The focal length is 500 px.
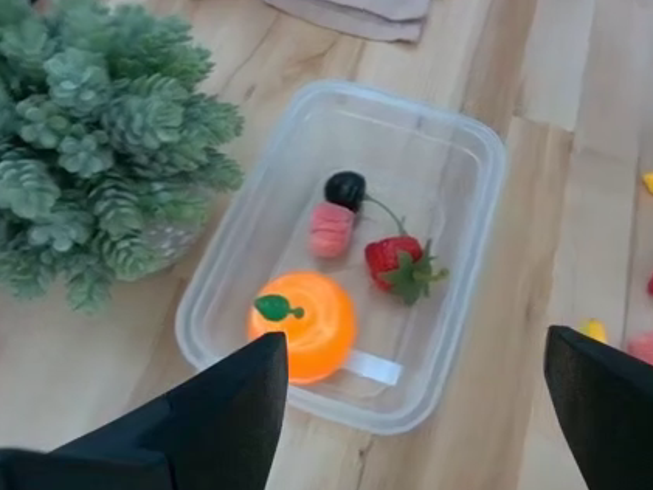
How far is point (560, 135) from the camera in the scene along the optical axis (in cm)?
33.1

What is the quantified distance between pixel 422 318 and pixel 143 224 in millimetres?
152

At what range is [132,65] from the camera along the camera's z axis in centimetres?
21.6

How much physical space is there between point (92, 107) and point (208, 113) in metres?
0.052

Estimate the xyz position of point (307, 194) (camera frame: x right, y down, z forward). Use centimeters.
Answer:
(-1.1, -3.1, 31.6)

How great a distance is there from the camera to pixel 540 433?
0.249 m

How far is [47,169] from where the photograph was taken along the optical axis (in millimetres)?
190

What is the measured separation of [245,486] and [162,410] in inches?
0.84

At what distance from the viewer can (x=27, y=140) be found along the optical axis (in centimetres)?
19.1

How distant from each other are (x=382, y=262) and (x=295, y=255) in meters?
0.058

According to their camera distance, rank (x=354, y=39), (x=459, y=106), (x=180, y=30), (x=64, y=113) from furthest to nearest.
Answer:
1. (x=354, y=39)
2. (x=459, y=106)
3. (x=180, y=30)
4. (x=64, y=113)

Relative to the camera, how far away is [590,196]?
30.9cm

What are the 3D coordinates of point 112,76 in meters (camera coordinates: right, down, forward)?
(-0.088, -0.069, 0.217)

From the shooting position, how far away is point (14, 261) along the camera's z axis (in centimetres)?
20.9

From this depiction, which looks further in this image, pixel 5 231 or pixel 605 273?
pixel 605 273

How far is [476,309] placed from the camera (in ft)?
0.919

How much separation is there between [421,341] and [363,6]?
0.247 meters

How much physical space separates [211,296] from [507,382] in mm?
161

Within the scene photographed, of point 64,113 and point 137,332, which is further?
point 137,332

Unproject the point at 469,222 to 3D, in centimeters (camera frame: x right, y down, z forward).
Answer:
(7.4, -1.1, 25.4)

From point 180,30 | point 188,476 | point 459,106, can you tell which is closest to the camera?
point 188,476

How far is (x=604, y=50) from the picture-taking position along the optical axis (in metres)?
0.364

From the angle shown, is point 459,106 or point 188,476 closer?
point 188,476
